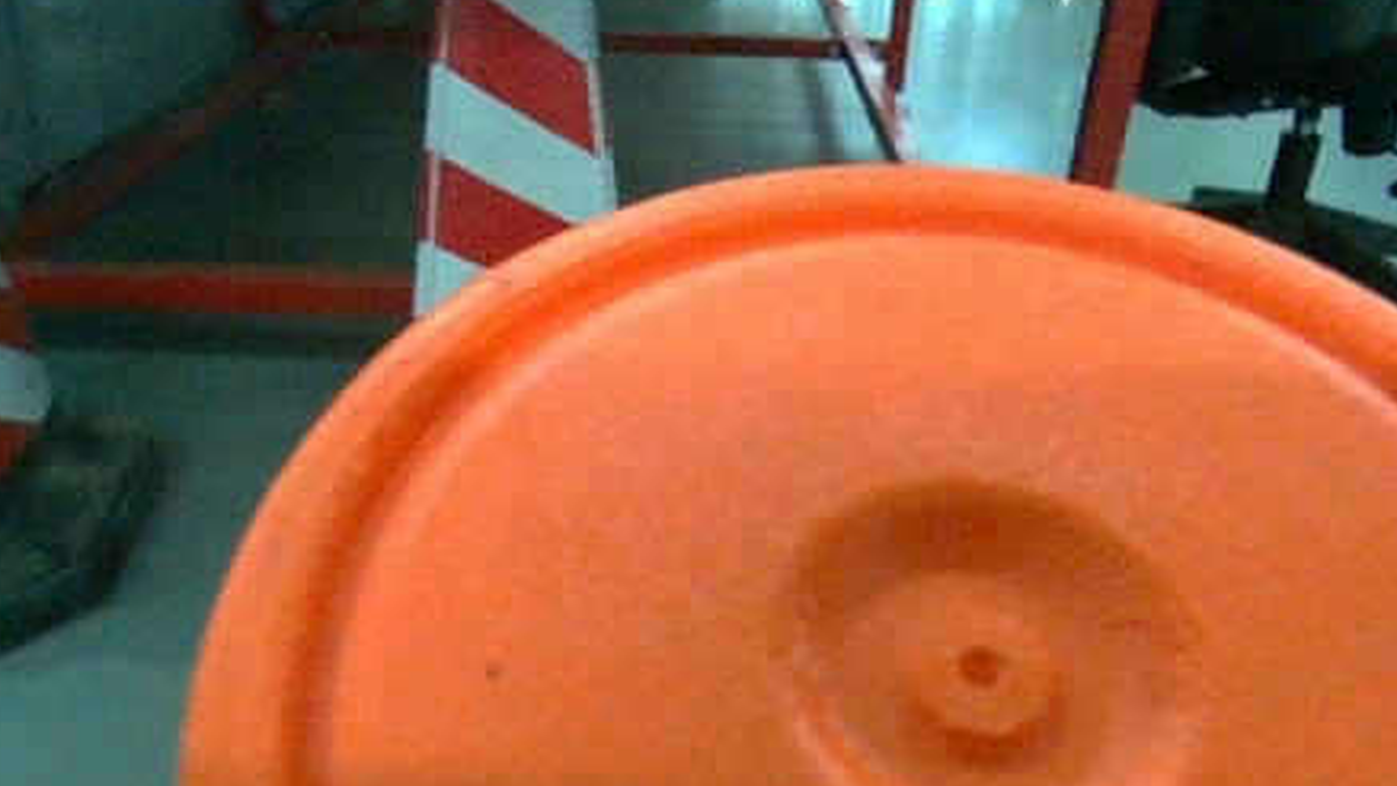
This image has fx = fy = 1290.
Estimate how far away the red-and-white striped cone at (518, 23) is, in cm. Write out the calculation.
Physical span ≈ 11.6 cm
Edge pixels: (439, 18), (596, 28)
Apparent span = sqrt((596 - 439)^2 + (28 - 18)^2) = 157 px
Depth = focal length * physical span / apparent span = 1290 * 11.6 / 157 = 95.3 cm
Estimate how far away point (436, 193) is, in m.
0.99
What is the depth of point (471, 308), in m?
0.08
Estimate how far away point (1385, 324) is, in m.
0.08
